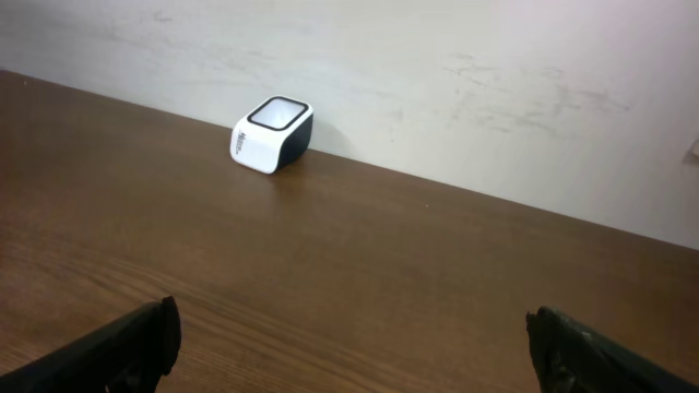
How wide does the hand have to open to take the white barcode scanner?
117 millimeters
